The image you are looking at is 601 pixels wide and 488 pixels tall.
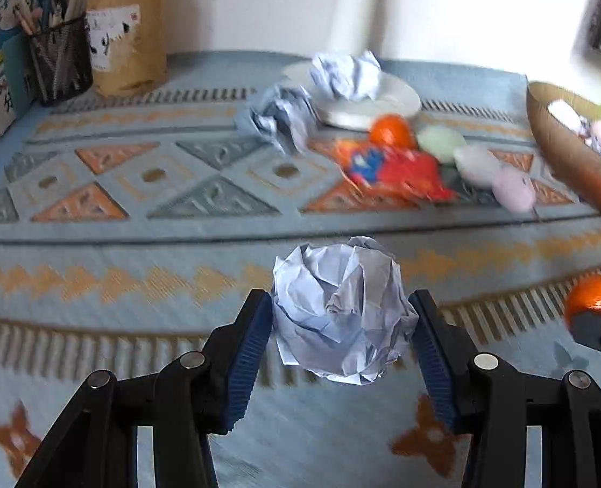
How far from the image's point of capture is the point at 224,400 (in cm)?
7.2

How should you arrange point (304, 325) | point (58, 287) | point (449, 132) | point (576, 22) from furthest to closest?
1. point (576, 22)
2. point (449, 132)
3. point (58, 287)
4. point (304, 325)

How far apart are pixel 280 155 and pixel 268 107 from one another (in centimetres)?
4.1

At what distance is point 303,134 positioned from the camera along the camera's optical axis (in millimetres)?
237

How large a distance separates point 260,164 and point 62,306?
0.17 metres

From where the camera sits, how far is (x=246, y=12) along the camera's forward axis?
1.064 ft

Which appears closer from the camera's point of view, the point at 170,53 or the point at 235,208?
the point at 235,208

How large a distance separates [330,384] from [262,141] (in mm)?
193

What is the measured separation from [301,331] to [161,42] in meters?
0.34

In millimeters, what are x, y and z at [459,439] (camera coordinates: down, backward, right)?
(92, -119, 68)

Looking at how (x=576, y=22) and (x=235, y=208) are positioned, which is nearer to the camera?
(x=235, y=208)

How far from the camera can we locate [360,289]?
0.09 metres

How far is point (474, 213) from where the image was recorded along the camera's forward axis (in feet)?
0.73

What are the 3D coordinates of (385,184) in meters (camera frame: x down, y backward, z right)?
(-0.039, -0.210, 0.056)

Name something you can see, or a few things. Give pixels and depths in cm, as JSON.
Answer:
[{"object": "patterned cloth", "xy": [126, 186], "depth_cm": 20.8}, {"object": "red snack packet", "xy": [395, 170], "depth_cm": 21.2}, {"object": "crumpled white paper ball", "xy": [344, 310], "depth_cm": 9.1}]

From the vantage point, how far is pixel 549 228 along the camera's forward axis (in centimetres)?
22.0

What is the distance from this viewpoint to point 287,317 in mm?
105

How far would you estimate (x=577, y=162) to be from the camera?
0.21 metres
